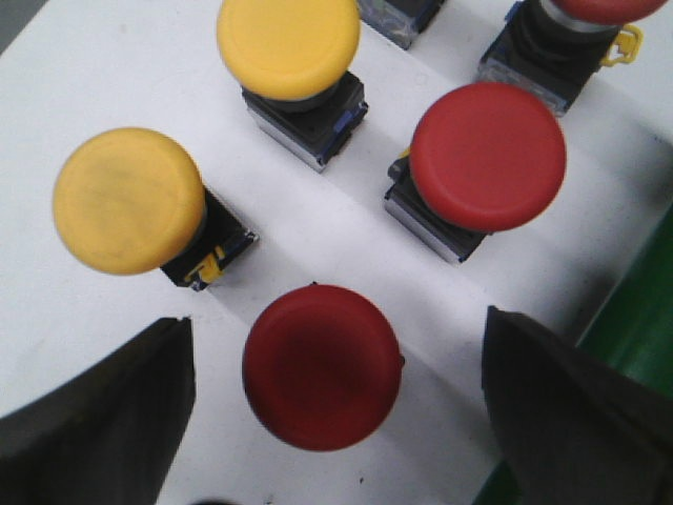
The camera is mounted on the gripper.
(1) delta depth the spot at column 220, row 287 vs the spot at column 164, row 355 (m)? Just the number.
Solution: 0.102
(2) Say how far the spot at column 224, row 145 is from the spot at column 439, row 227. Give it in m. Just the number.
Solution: 0.096
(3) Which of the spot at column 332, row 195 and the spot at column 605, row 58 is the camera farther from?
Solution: spot at column 332, row 195
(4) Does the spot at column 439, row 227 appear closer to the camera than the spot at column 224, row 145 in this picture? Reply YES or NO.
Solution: YES
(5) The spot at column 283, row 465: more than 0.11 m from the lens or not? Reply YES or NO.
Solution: YES
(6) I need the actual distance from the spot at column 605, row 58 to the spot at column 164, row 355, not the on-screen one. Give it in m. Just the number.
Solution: 0.161
